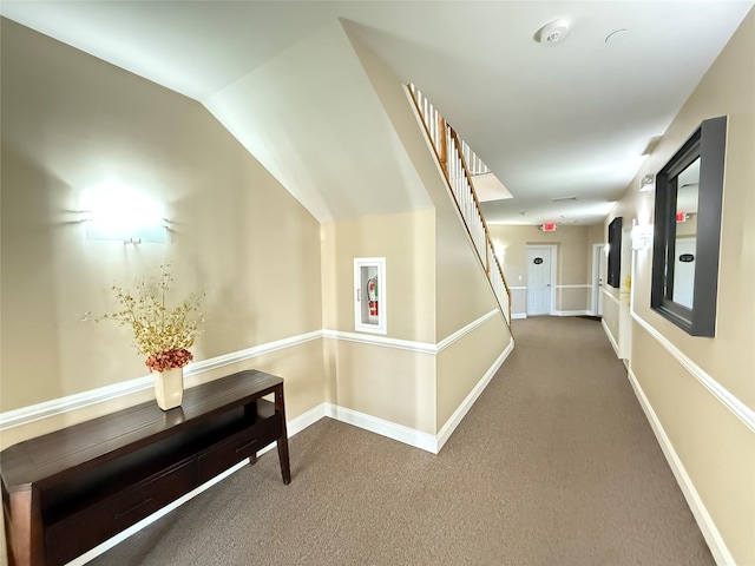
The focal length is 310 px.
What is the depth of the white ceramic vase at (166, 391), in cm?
173.2
